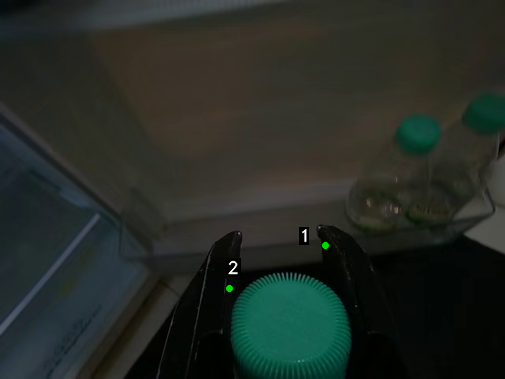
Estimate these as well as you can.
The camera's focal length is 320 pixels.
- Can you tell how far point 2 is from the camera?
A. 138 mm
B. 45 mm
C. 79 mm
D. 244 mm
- C
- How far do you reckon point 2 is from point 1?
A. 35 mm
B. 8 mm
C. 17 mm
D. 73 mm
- A
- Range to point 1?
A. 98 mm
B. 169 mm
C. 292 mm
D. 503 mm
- A
